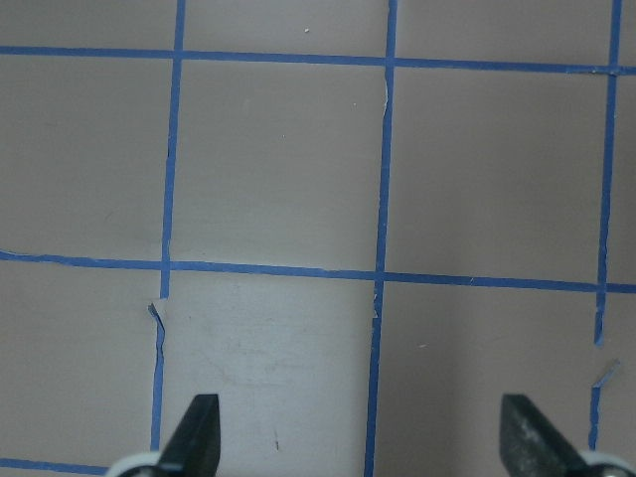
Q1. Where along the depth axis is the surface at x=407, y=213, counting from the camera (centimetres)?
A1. 51.2 centimetres

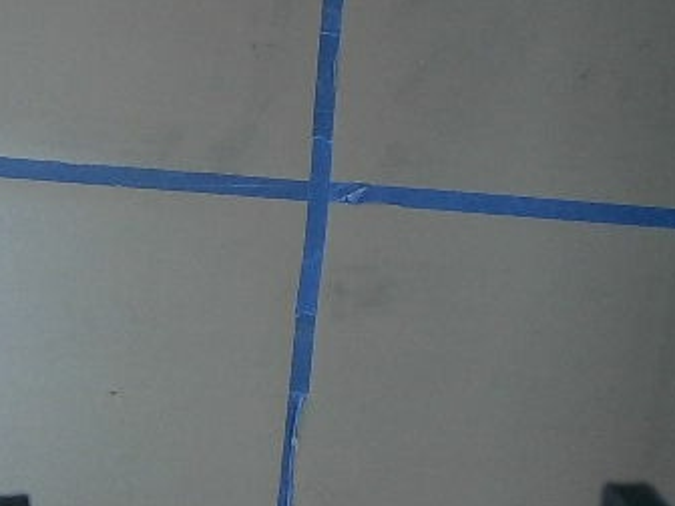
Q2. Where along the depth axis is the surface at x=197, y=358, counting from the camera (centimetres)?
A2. 47.2 centimetres

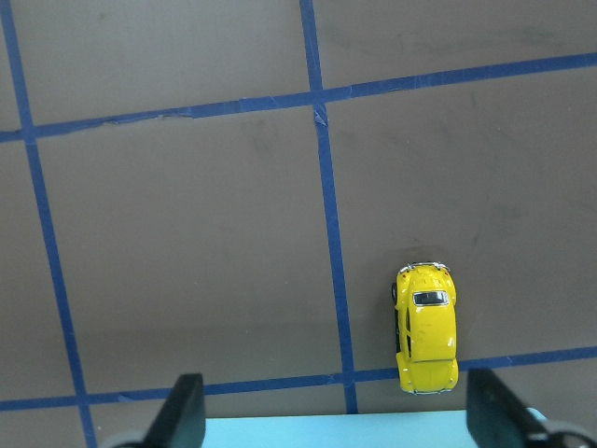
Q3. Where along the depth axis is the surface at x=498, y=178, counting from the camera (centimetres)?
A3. 34.8 centimetres

